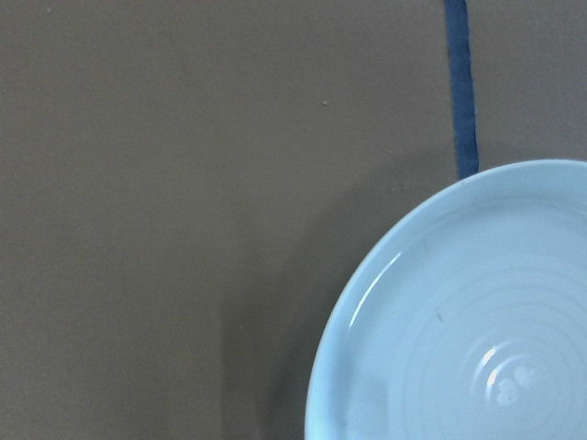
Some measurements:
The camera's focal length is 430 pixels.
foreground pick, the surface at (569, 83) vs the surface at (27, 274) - The surface at (27, 274).
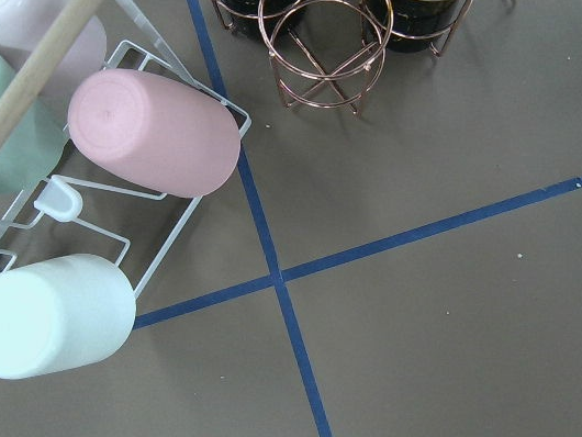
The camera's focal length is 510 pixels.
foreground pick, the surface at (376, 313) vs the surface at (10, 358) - The surface at (10, 358).
